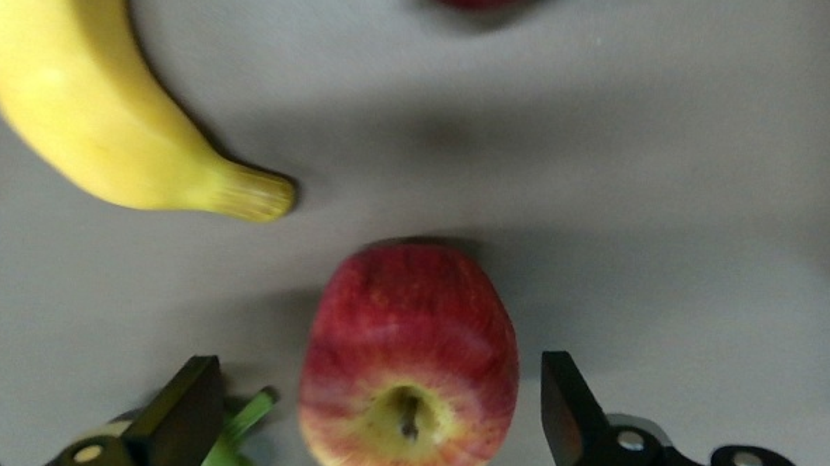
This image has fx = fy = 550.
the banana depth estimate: 150 millimeters
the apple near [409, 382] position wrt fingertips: right: 8 millimeters, then down: 1 millimeter, then back: 9 millimeters
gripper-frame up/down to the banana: up: 94 millimeters
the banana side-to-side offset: left: 91 millimeters
